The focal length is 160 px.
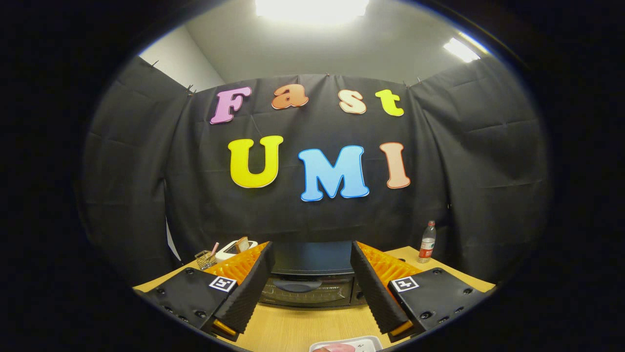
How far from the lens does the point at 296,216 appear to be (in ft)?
2.549

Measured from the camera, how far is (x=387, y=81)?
96.5cm

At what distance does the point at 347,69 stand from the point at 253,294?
7.759ft

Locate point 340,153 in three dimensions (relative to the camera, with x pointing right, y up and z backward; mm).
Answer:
(126, 175, -834)

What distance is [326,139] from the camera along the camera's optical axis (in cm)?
84.4

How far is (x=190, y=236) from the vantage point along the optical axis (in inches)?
27.32

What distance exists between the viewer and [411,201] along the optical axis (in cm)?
82.8

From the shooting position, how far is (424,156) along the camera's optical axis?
830mm

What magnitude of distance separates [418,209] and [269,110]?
1129 millimetres

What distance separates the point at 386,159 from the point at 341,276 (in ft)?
2.506

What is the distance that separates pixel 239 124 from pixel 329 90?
638 millimetres

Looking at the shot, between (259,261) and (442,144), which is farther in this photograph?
(442,144)

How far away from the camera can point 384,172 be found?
835 millimetres

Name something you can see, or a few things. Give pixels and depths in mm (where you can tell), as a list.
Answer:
- white toaster (231, 250): 465 mm
- white tray (364, 343)
- black toaster oven (307, 281): 283 mm
- wooden table (293, 327)
- water bottle (427, 242)
- small wire basket (206, 259)

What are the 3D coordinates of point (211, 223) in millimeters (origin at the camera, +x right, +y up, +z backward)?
(-585, -264, -730)

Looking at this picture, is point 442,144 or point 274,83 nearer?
point 442,144

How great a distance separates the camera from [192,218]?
0.717 m
